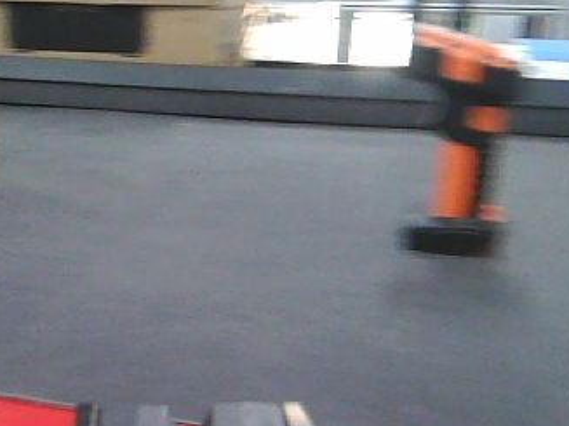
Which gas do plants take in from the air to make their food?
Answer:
Carbon dioxide
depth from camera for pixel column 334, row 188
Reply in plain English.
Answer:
It's roughly 93.1 centimeters from the lens.
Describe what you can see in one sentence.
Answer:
A blurry orange and black tool that looks like a cordless drill stands on a dark grey surface with a raised edge, with a tan, box-like shape and bright windows in the background and a bit of red at the bottom left.
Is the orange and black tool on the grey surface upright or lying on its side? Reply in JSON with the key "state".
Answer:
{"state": "upright"}
